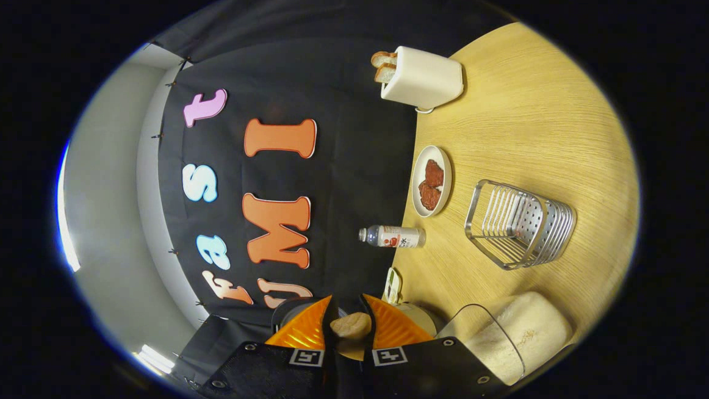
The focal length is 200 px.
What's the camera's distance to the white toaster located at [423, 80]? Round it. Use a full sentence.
The white toaster located at [423, 80] lies at roughly 30 centimetres from the camera.
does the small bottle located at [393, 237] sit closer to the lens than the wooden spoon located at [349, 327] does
no
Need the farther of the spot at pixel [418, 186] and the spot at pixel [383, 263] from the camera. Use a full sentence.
Depth comparison of the spot at pixel [418, 186] and the spot at pixel [383, 263]: the farther is the spot at pixel [383, 263].
